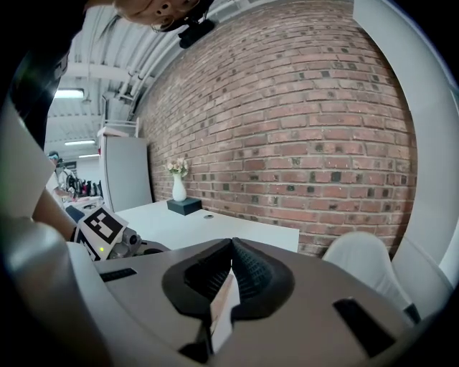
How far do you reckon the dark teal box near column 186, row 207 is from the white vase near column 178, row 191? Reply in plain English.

The Euclidean distance from the dark teal box near column 186, row 207 to the white vase near column 178, row 191 measures 159 millimeters.

